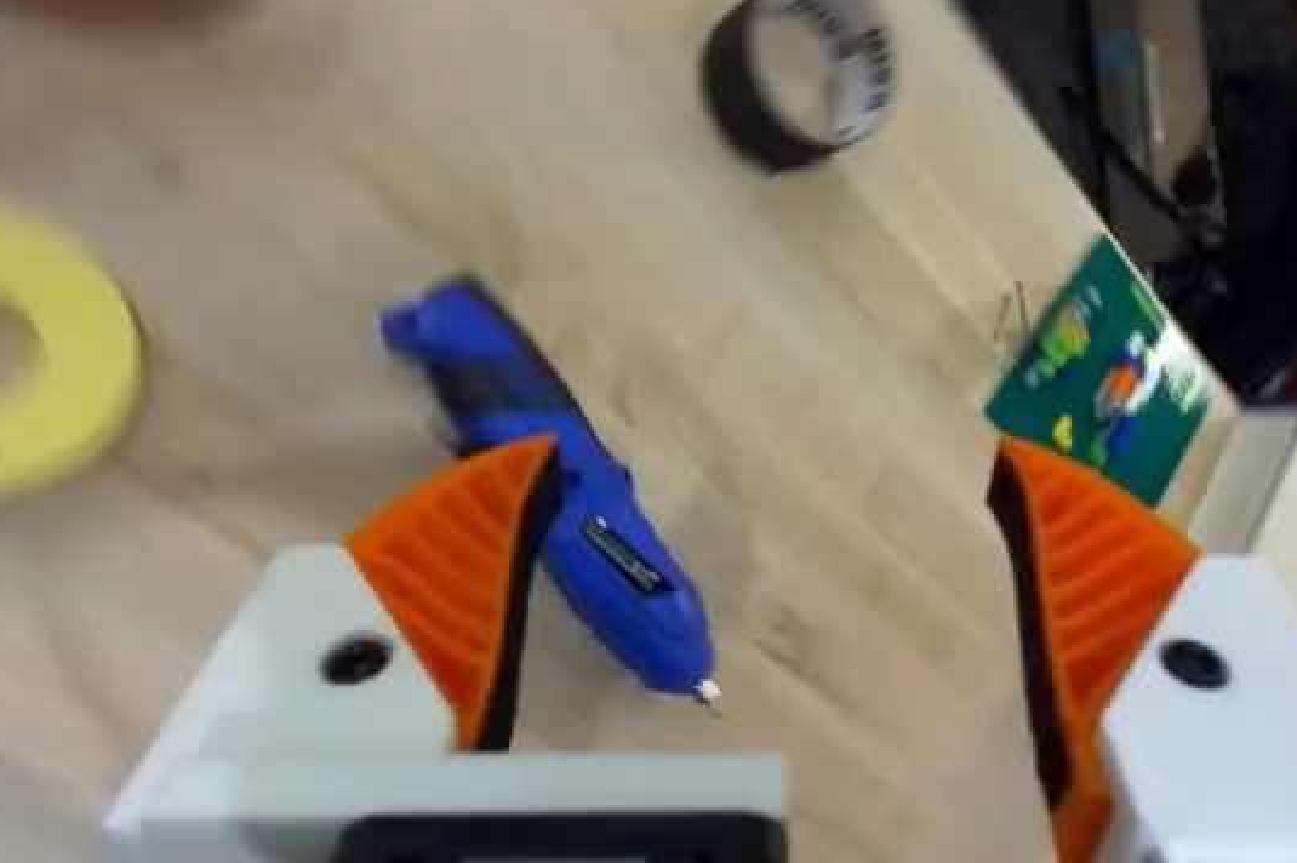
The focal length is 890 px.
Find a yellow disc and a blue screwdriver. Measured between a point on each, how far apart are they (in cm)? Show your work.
Yellow disc: pixel (40, 430), depth ≈ 30.0 cm
Blue screwdriver: pixel (507, 401), depth ≈ 36.1 cm
Difference across the image ≈ 14.3 cm
Depth difference = 36.1 - 30.0 = 6.1 cm
Distance = √(difference across the image² + depth difference²) = √(14.3² + 6.1²) = 15.5 cm
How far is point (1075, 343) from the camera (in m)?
0.581
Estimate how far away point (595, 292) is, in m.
0.416
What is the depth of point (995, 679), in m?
0.545
